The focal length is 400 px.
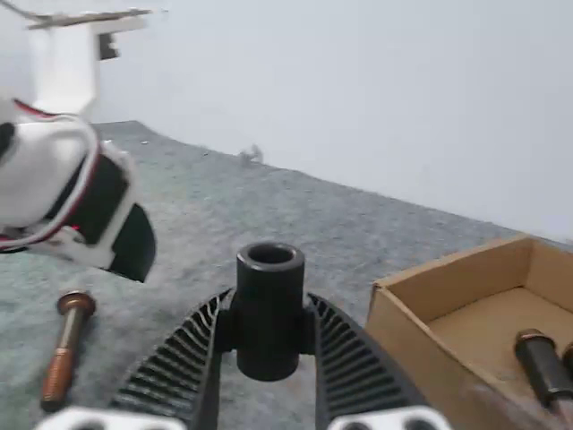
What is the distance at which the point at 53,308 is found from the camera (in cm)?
23.3

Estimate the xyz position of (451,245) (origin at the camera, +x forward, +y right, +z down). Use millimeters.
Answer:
(342, 132, 25)

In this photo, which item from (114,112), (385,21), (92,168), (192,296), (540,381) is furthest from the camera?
(114,112)

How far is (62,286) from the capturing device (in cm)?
25.3

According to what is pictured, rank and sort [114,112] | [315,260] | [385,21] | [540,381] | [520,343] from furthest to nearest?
[114,112], [385,21], [315,260], [520,343], [540,381]

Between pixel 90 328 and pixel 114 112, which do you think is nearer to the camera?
pixel 90 328

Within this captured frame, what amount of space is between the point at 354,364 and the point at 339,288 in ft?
0.599

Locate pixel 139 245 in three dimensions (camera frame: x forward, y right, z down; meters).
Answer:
(0.172, -0.066, 0.013)

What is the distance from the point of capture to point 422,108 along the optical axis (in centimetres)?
39.2

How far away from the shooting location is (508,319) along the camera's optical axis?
249 millimetres

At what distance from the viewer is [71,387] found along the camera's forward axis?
18.5 cm

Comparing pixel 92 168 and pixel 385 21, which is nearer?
pixel 92 168

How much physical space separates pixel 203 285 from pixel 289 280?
167 millimetres

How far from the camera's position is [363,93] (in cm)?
41.8

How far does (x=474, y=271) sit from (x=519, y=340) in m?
0.054

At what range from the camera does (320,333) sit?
0.336 ft

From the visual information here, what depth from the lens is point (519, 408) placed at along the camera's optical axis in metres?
0.148

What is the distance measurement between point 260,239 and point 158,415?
252 mm

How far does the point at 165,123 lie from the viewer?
58.7 cm

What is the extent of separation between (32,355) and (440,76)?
0.374 meters

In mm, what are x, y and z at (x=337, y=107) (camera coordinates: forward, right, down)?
(438, 45, -117)

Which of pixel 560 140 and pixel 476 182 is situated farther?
pixel 476 182

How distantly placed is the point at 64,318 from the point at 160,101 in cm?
42.4
